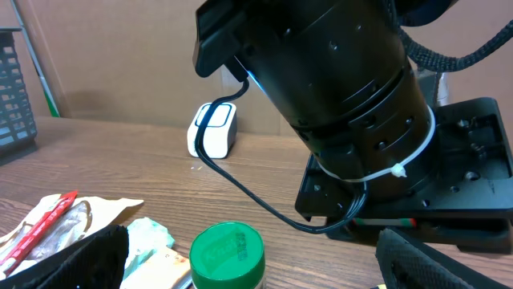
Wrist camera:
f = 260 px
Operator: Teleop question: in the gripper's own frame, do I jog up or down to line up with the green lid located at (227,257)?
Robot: down
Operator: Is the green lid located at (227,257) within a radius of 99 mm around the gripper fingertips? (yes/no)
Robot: no
